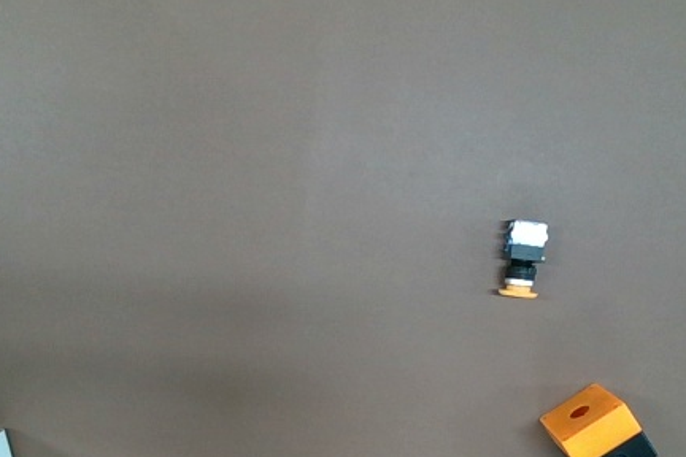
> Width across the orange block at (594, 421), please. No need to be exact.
approx. 7 centimetres
